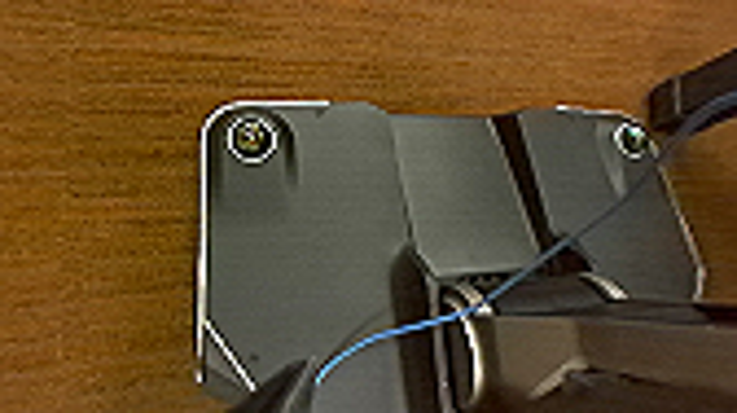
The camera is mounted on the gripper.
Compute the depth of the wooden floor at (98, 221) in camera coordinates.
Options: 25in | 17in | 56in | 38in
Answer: 25in
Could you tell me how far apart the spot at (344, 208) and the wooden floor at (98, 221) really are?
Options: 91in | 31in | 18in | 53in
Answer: 18in
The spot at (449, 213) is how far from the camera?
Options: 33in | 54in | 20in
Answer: 20in
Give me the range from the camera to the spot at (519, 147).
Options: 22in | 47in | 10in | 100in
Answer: 22in
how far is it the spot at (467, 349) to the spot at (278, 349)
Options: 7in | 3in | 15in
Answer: 7in
